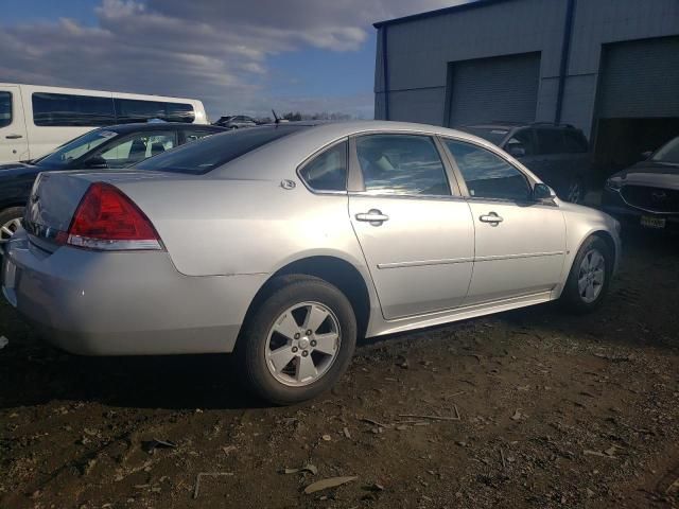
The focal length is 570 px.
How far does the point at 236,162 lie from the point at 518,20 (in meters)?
16.5

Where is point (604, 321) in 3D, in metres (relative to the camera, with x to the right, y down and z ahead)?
(2.18, 0.55, 4.71)

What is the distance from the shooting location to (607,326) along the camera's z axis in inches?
182

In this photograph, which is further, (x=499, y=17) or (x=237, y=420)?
(x=499, y=17)

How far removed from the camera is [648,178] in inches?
297

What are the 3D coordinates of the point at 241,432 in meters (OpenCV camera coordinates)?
(-0.48, 0.87, 2.82)

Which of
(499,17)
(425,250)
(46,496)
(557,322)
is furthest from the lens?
(499,17)

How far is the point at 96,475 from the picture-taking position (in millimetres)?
2414

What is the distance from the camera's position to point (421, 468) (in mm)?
2568

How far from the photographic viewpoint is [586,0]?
1545 centimetres

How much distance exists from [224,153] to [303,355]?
4.07 ft

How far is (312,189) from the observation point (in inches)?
123

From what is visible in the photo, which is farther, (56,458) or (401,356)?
(401,356)

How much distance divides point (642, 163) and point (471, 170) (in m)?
5.58

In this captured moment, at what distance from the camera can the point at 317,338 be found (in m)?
3.10

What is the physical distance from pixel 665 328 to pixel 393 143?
9.10 feet

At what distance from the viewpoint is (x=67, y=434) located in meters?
2.74

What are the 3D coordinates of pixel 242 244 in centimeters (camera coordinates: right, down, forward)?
(-47, -5, 277)

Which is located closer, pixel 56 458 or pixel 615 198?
pixel 56 458

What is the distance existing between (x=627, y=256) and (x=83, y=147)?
6.73 meters

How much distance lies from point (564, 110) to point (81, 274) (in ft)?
52.8

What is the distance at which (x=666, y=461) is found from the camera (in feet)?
8.71

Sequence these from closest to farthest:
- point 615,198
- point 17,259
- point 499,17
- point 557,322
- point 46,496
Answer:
point 46,496, point 17,259, point 557,322, point 615,198, point 499,17
